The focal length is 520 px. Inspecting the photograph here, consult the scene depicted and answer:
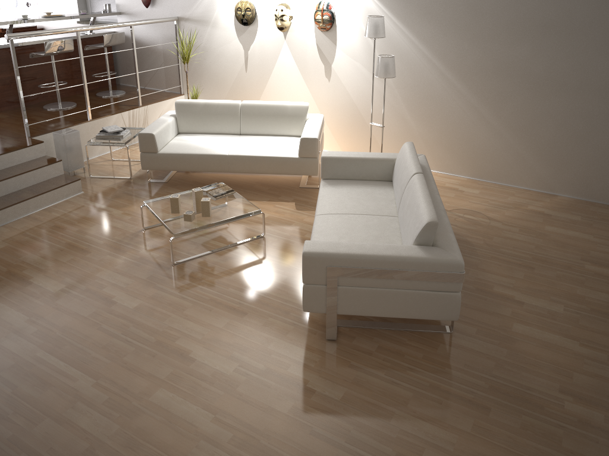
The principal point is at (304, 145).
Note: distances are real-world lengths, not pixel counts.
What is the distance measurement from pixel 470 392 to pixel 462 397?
58 millimetres

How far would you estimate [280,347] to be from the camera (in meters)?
3.02

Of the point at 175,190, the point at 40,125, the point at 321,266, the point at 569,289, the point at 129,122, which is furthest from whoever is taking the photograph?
the point at 129,122

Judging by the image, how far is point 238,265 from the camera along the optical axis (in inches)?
152

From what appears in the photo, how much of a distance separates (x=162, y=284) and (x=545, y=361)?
96.5 inches

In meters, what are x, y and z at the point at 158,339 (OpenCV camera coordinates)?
(-0.86, 1.16, 3.08)

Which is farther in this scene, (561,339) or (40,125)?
(40,125)

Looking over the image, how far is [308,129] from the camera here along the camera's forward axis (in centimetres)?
515

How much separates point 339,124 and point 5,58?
162 inches

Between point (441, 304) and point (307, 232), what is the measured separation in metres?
1.62

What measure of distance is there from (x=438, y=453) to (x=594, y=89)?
357cm

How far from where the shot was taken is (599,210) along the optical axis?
473 cm

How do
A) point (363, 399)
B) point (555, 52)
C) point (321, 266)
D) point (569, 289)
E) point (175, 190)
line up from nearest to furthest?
point (363, 399)
point (321, 266)
point (569, 289)
point (555, 52)
point (175, 190)

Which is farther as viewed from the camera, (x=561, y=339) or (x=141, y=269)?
(x=141, y=269)

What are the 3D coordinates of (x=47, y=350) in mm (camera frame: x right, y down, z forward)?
(-1484, 1186, 3005)

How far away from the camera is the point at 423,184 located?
3.41 meters

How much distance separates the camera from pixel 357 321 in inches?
127

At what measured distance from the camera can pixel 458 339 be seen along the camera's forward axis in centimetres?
308

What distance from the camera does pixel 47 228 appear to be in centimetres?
443

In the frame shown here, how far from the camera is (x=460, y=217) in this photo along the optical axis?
461cm

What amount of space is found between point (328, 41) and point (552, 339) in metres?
3.81

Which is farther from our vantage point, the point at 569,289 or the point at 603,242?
the point at 603,242

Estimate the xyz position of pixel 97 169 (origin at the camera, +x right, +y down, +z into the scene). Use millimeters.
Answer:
(-2276, 272, 5735)
